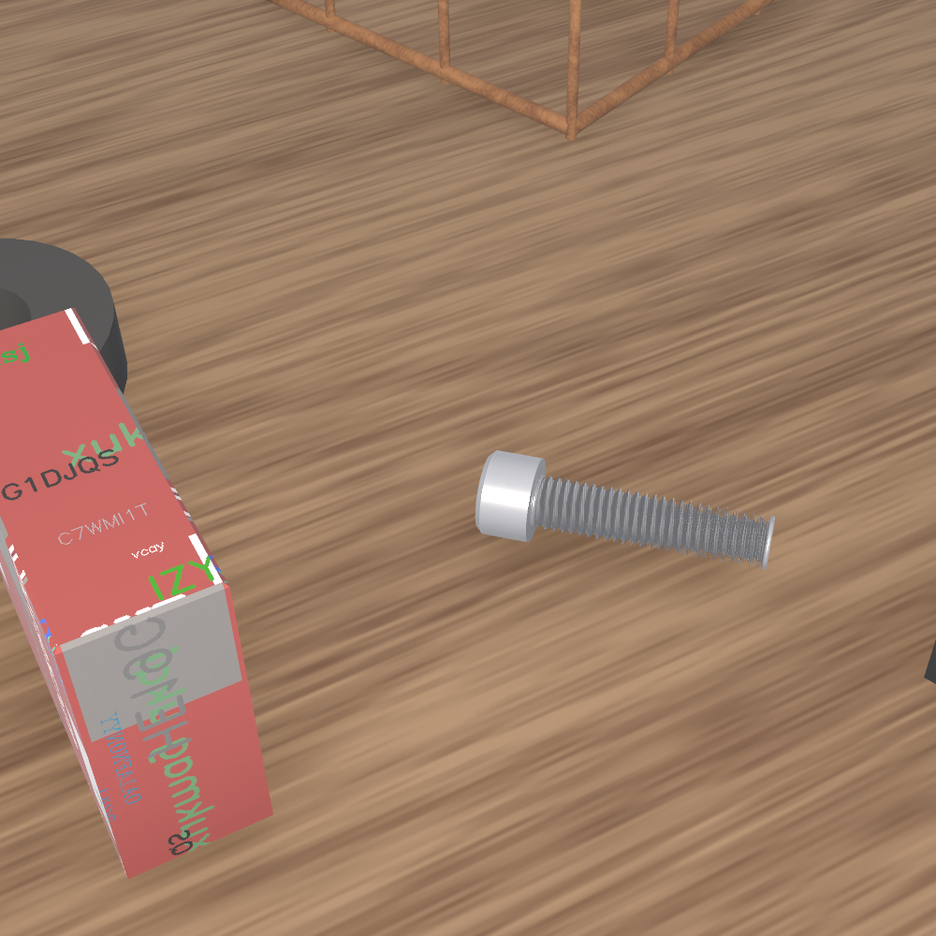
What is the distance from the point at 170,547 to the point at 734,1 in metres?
0.340

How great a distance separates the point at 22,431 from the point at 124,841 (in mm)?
75

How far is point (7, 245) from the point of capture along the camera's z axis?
387 mm

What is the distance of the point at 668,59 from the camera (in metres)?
0.473

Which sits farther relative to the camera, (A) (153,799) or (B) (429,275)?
(B) (429,275)

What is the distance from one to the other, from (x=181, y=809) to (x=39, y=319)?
0.095 meters

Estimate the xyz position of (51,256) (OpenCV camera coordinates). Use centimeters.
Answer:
(-10.4, -5.3, 38.4)

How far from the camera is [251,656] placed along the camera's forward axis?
12.46 inches

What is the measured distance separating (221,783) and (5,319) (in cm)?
16.0

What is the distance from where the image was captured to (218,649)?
25.1 centimetres

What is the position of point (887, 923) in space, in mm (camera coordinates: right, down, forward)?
(74, 81, 271)

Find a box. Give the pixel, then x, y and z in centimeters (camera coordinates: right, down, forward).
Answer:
(122, 604), at (-5.4, 2.1, 23.9)

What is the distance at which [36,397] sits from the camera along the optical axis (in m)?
0.274

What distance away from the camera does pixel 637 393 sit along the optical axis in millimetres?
372

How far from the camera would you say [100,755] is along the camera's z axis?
0.254 meters

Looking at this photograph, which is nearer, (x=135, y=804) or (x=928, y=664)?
(x=135, y=804)

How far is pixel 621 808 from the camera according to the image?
0.949ft

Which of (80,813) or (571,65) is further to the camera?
(571,65)
